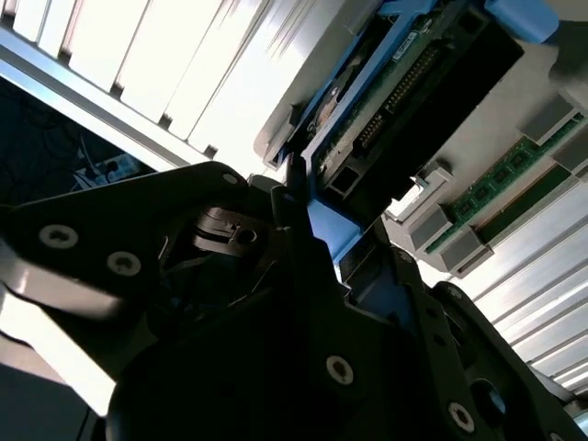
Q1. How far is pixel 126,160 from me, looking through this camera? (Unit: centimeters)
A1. 116.0 centimeters

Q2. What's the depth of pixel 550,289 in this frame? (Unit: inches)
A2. 13.2 inches

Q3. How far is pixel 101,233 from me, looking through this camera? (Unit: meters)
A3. 0.073 meters

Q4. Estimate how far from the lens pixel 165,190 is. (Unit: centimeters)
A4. 9.3 centimeters

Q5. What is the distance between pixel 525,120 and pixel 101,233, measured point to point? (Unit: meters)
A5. 0.275 meters

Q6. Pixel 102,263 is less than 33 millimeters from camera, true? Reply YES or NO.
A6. NO

